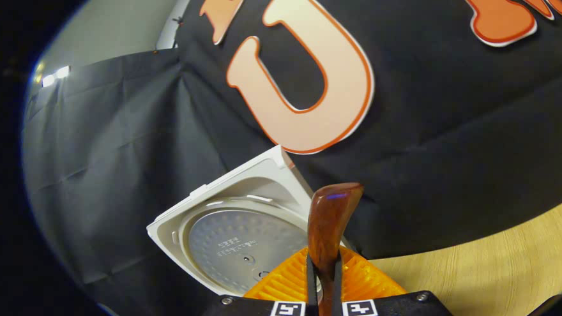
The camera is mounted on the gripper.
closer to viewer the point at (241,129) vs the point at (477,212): The point at (477,212).
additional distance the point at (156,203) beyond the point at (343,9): 334 mm.
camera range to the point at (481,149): 168 mm.
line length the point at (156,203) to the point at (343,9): 691 mm.
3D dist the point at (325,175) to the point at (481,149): 267 mm.
